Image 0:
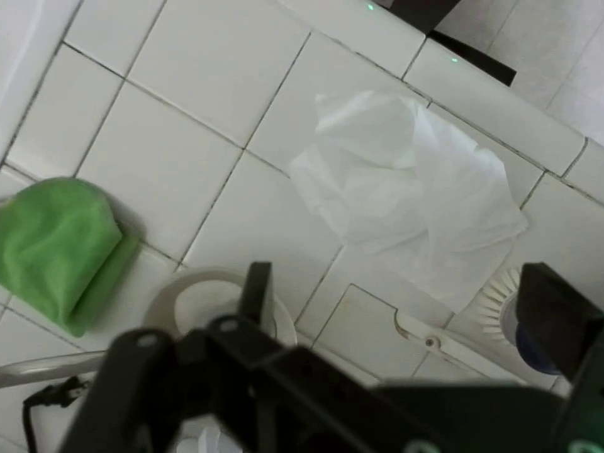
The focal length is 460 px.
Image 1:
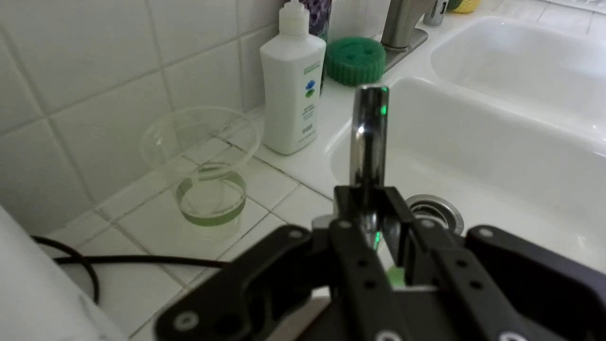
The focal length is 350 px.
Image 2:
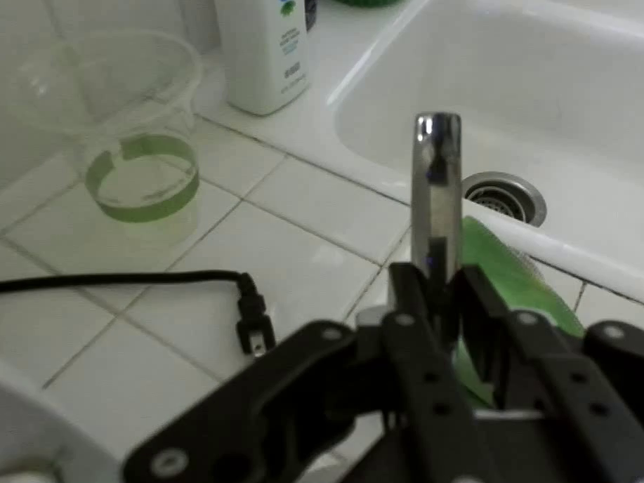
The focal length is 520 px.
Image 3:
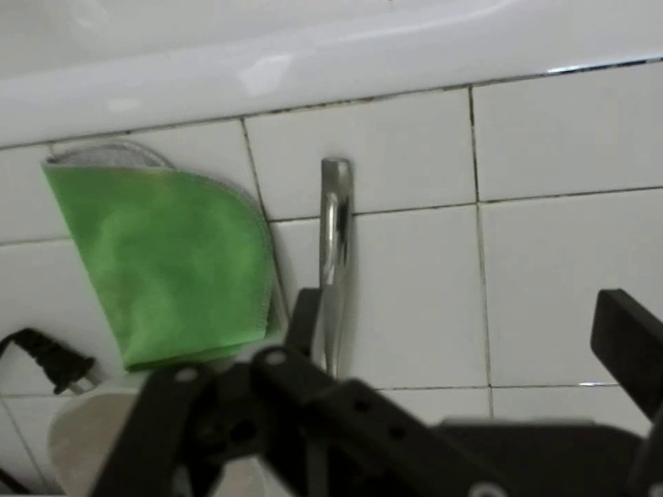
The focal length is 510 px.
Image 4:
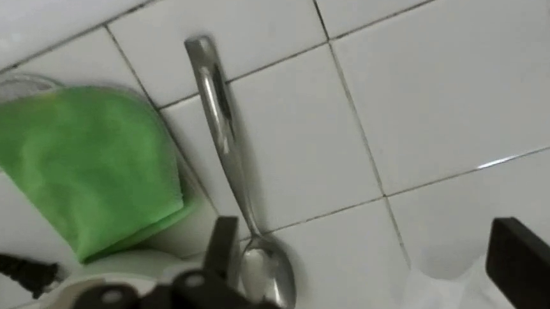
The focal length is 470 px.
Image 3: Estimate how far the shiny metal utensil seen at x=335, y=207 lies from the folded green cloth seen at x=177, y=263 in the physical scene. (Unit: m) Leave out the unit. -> 0.089
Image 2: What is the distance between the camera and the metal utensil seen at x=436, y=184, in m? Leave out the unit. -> 0.162
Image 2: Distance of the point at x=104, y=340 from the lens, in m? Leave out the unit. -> 0.297
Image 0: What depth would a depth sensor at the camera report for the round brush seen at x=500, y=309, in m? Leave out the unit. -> 0.383
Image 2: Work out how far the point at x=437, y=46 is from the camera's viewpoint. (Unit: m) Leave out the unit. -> 0.645
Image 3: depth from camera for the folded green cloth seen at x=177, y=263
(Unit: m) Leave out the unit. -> 0.272
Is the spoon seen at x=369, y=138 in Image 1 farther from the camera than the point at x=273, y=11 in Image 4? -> Nope
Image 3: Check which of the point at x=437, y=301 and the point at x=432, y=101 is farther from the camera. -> point at x=437, y=301
